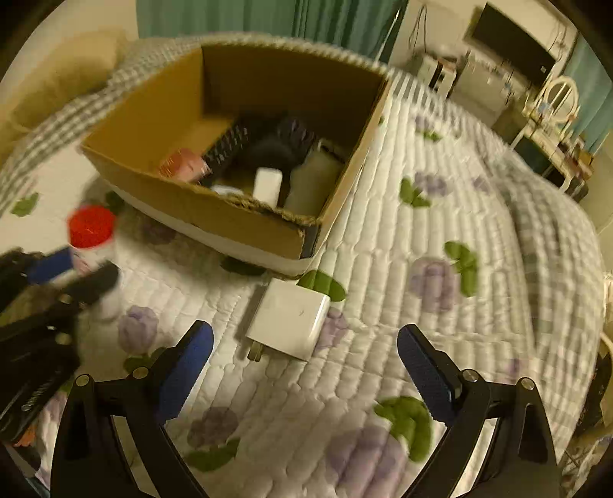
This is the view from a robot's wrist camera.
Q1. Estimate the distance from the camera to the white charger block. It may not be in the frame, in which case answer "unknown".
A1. roughly 166 millimetres

